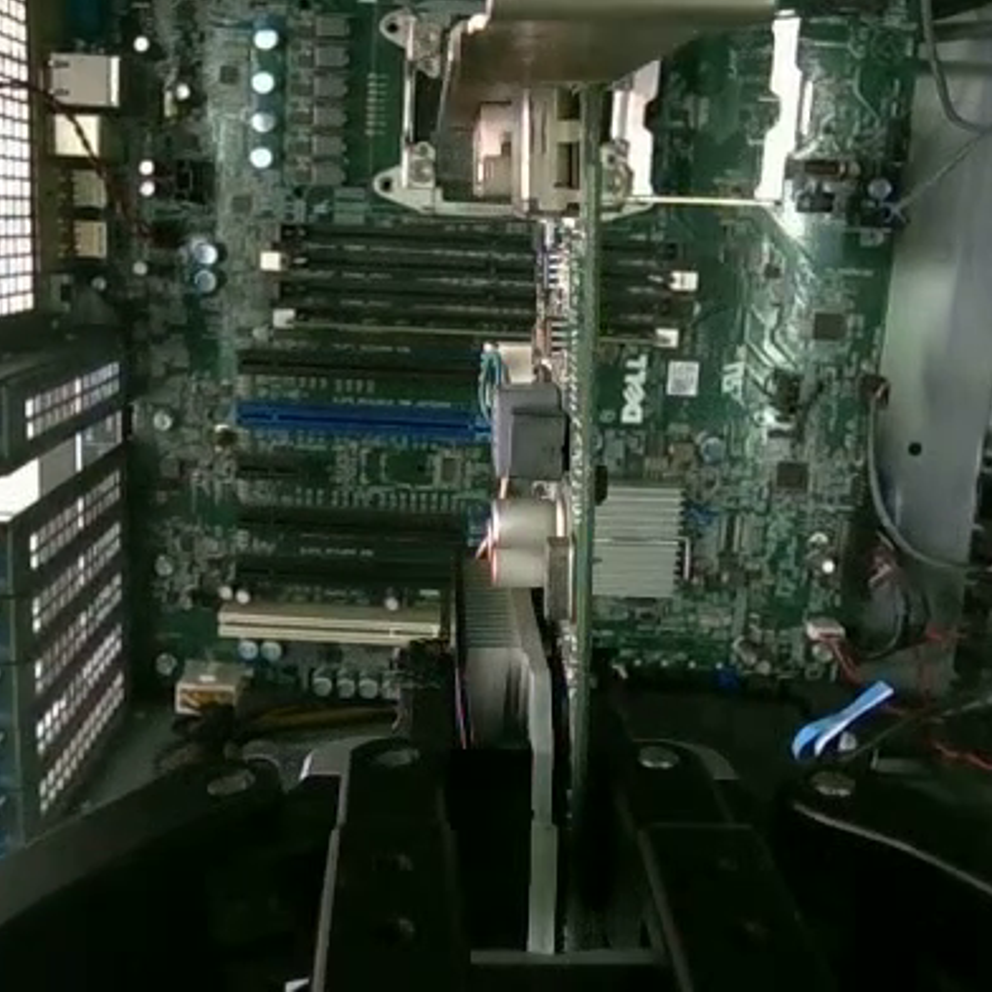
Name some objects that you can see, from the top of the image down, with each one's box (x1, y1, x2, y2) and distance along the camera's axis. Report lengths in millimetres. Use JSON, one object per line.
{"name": "silver heat sink", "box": [592, 483, 683, 600], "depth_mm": 386}
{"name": "blue ribbon cable", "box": [792, 681, 893, 759], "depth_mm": 303}

